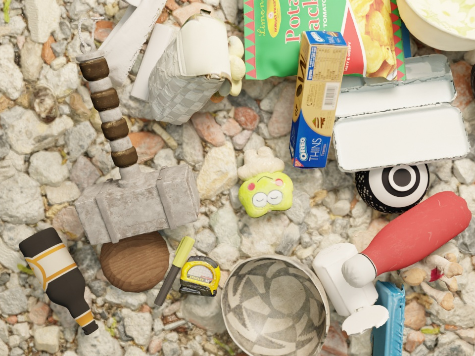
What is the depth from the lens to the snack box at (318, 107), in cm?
68.6
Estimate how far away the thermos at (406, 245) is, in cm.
69.3
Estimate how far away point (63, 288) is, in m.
0.705
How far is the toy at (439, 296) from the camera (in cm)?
73.5
